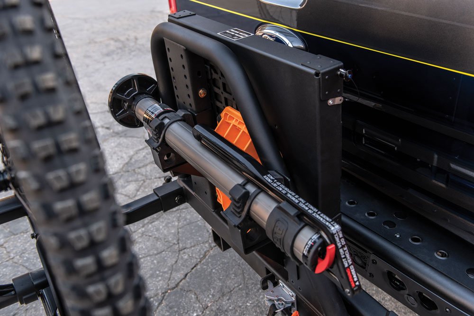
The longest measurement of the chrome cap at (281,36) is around 0.15 m.
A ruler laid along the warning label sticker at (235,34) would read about 0.09 m.
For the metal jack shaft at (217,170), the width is 0.06 m.
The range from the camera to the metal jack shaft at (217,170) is 1.64 m.
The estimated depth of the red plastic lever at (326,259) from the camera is 1.36 m.
